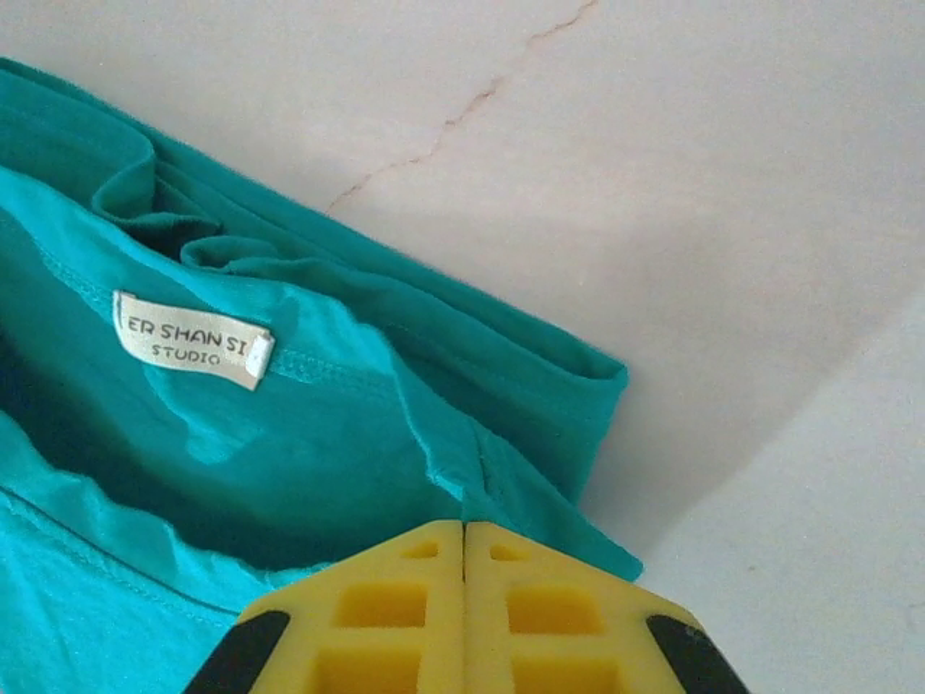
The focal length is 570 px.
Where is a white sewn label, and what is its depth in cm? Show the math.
Location: (165, 336)
Endpoints: (114, 321), (268, 360)
Span in the image = √((268 − 114)² + (360 − 321)²) = 159 px
Physical span ≈ 3.9 cm
Distance from the camera = focal length × physical span ÷ span in the image = 570 × 3.9 ÷ 159 = 14.0 cm
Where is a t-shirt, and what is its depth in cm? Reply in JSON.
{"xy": [349, 398], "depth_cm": 14.1}
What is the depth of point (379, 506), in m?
0.140
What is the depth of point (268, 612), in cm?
6.3
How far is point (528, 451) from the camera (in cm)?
14.0
